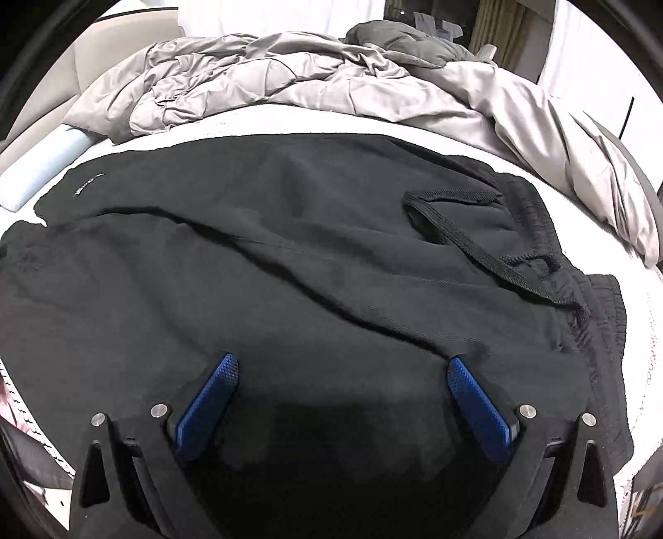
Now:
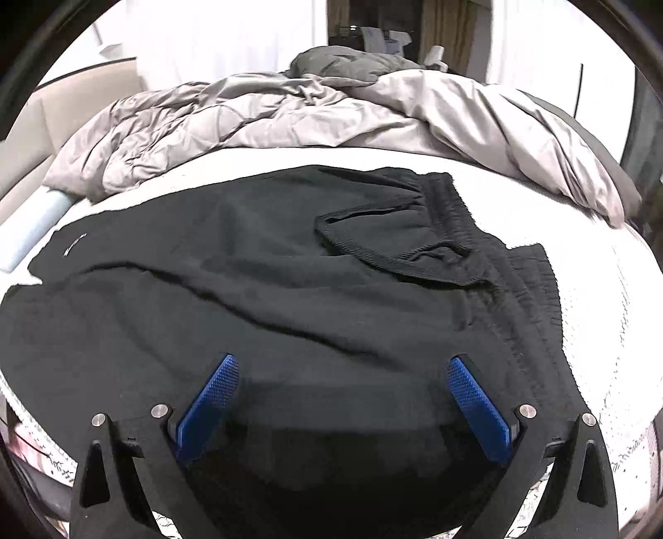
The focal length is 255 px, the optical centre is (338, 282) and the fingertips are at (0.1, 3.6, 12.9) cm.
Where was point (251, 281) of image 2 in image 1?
[334, 254]
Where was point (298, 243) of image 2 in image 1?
[383, 218]
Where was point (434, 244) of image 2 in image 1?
[534, 254]
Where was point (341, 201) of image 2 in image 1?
[420, 181]
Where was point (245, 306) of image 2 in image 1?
[327, 288]
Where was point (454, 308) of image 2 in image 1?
[546, 326]
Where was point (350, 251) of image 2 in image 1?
[454, 242]
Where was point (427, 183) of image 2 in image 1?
[504, 182]
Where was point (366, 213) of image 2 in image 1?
[451, 200]
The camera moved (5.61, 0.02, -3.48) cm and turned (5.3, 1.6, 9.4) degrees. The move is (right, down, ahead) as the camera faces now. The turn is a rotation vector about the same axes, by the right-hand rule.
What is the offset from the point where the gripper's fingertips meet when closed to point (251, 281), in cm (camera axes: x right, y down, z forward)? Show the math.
In image 1: (334, 254)
Lens distortion: small
Without the rotation = (334, 254) rotated by (-5.3, -1.6, -9.4) degrees = (324, 279)
Parallax in x = 324 − 251 = 73 px
Pixels from centre = 324 − 338 = -14 px
Depth = (focal length × move right − pixels from centre × move ahead) / parallax = (255 × 5.61 − (-14) × (-3.48)) / 73 = (1430.55 − 48.72) / 73 = 1381.83 / 73 = 18.9 cm
Right of the camera ≈ -6.8 cm
Down from the camera ≈ -0.1 cm
Offset = (right, down, depth) − fingertips = (-6.8, -0.1, 18.9) − (0.1, 3.6, 12.9) = (-6.9, -3.7, 6.0) cm
Between the fingers? no
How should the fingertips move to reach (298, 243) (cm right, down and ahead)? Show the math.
In image 1: (383, 218)
Lens distortion: small
Without the rotation = (383, 218) rotated by (-5.3, -1.6, -9.4) degrees = (366, 237)
Parallax in x = 366 − 298 = 68 px
Pixels from centre = 366 − 338 = 28 px
Depth = (focal length × move right − pixels from centre × move ahead) / parallax = (255 × 5.61 − 28 × (-3.48)) / 68 = (1430.55 − (-97.44)) / 68 = 1527.99 / 68 = 22.5 cm
Right of the camera ≈ -3.7 cm
Down from the camera ≈ -3.5 cm
Offset = (right, down, depth) − fingertips = (-3.7, -3.5, 22.5) − (0.1, 3.6, 12.9) = (-3.8, -7.1, 9.6) cm
Between the fingers? no
